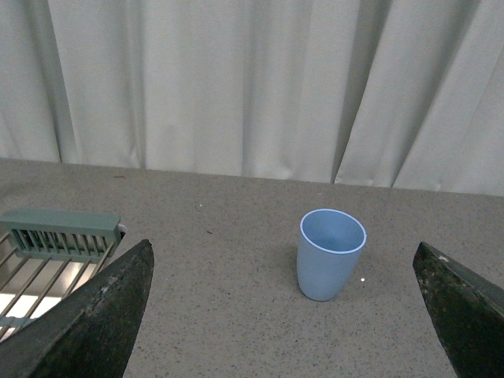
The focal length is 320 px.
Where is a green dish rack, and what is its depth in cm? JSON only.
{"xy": [49, 245], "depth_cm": 49.5}
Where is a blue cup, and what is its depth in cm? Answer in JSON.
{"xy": [331, 253], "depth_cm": 33.8}
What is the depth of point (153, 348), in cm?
34.7
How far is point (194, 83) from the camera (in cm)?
55.3
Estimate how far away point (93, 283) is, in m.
0.076
